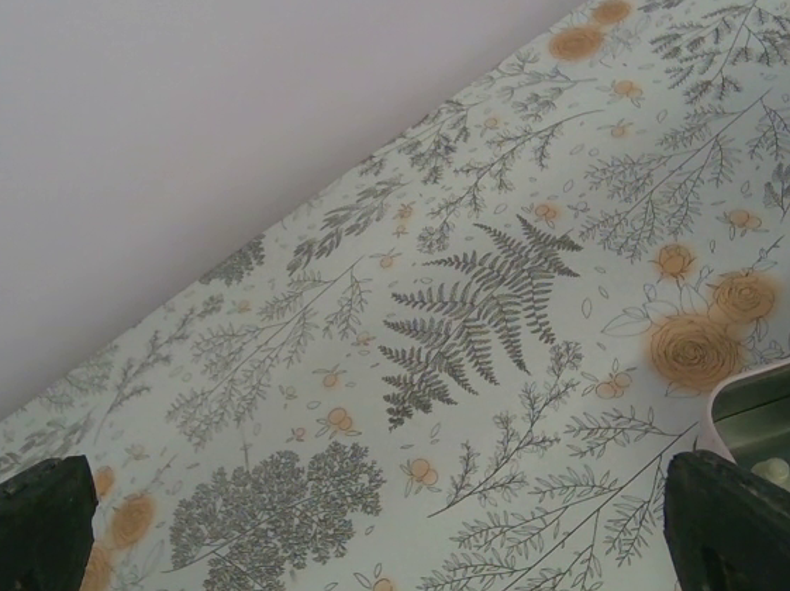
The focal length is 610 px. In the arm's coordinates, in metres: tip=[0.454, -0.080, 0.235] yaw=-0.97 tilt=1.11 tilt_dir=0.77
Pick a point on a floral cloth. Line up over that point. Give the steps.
Floral cloth: at (380, 428)
Spot straight below the gripper: below the image
Offset right in the image ≈ -0.073 m
Offset up in the image ≈ 0.107 m
Image right, in the arm's axes = (cos(yaw), sin(yaw)) = (cos(-0.97), sin(-0.97)) = (0.565, -0.825)
Image up, in the arm's axes = (-sin(yaw), cos(yaw)) = (0.825, 0.565)
Move = offset right × image right + offset up × image up = -0.073 × (0.565, -0.825) + 0.107 × (0.825, 0.565) = (0.047, 0.121) m
New position = tip + move = (0.454, -0.080) + (0.047, 0.121) = (0.501, 0.041) m
Distance to move = √(0.047² + 0.121²) = 0.130 m
Lined up before the move (within 0.02 m)? 0.130 ≥ 0.02, so no
